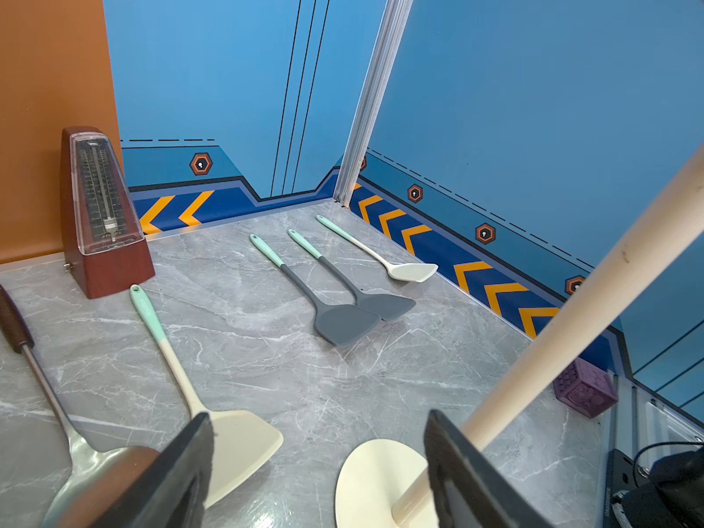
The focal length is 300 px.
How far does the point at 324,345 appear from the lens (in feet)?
1.502

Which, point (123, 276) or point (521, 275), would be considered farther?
point (521, 275)

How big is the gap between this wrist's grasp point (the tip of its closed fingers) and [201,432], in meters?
0.036

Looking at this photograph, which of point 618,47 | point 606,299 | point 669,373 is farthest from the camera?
point 669,373

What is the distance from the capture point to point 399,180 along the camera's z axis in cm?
83.3

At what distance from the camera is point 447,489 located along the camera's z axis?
0.081m

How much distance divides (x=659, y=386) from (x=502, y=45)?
67.6 cm

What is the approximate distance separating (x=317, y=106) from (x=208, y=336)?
55.7 cm

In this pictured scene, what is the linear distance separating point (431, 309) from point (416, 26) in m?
0.612

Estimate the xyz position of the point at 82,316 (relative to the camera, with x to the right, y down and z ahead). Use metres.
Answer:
(-0.357, 0.066, 0.356)

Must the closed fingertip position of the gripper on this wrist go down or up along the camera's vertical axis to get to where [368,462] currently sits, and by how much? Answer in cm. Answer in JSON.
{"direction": "down", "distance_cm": 16.4}

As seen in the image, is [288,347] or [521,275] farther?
[521,275]

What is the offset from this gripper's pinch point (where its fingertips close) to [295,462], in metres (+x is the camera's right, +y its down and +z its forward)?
(-0.053, 0.154, 0.226)

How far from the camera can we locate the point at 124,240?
0.387 m

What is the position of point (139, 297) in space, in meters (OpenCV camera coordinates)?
(-0.304, 0.045, 0.393)

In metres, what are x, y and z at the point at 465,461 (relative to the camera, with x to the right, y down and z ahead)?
(0.027, 0.045, 0.076)

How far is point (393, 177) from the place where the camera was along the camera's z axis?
0.843 meters

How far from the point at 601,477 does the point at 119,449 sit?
0.601 meters

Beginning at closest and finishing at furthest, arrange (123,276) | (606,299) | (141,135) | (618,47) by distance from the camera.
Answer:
(606,299), (123,276), (141,135), (618,47)

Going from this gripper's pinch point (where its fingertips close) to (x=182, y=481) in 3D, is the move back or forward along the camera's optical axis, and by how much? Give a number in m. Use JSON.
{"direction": "back", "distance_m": 0.028}

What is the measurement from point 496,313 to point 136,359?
0.746m

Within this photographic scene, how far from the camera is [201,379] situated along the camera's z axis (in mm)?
351

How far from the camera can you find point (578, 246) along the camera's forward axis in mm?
632

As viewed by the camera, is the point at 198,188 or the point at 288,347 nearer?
the point at 288,347

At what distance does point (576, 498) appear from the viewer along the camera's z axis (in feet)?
1.344

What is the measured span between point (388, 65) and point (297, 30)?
280 mm

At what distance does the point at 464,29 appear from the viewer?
2.132 ft
